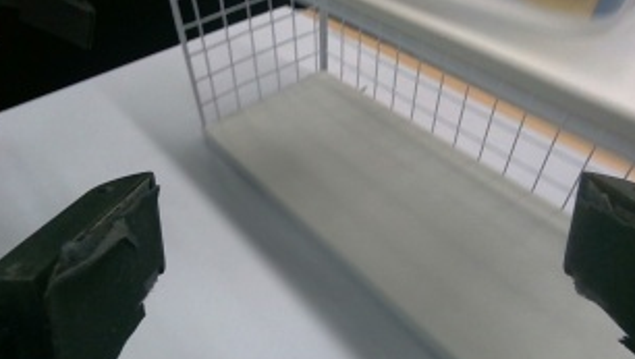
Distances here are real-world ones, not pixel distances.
The direct distance between point (61, 264) and point (167, 169) works out to 36.6 cm.
The direct distance between point (617, 250) and point (258, 113) works out to 39.2 cm.
The direct distance between point (233, 216) and point (546, 202) works out to 24.7 cm.
Point (617, 250) sits 7.6 cm from the camera.
